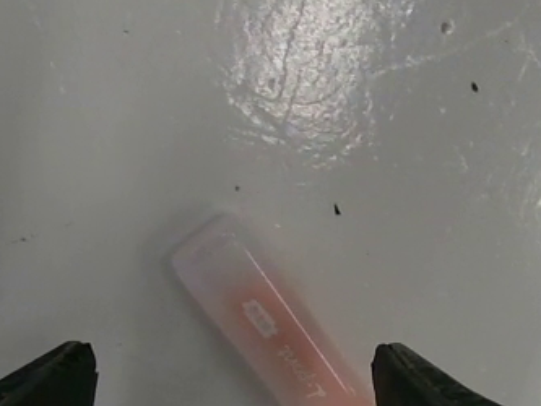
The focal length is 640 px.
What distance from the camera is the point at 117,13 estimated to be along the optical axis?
15.1 centimetres

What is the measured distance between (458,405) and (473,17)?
113 millimetres

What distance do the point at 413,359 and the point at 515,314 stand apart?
8.5cm

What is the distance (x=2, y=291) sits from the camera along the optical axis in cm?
15.6

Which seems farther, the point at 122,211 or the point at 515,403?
the point at 515,403

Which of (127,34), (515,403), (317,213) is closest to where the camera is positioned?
(127,34)

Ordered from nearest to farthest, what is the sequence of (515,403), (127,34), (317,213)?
(127,34), (317,213), (515,403)

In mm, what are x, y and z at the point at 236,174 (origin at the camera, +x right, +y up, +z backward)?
(-9, 7, -165)

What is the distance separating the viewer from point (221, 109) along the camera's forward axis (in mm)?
161

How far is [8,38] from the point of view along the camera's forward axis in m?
0.147

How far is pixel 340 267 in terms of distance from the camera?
7.00 inches

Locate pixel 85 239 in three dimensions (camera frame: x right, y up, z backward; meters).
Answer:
(-0.047, -0.009, -0.159)

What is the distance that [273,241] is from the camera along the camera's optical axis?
0.562 feet

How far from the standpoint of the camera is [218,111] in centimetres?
16.1

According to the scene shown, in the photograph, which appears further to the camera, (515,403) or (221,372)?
(515,403)

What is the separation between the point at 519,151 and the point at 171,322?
0.109 m

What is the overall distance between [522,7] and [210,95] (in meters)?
0.087

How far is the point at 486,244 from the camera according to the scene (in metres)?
0.188

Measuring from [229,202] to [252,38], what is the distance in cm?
4.0

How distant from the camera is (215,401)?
0.577 feet

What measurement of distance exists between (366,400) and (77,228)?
0.313 feet

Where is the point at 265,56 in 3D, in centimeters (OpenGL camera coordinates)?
(-0.1, 3.5, -16.1)
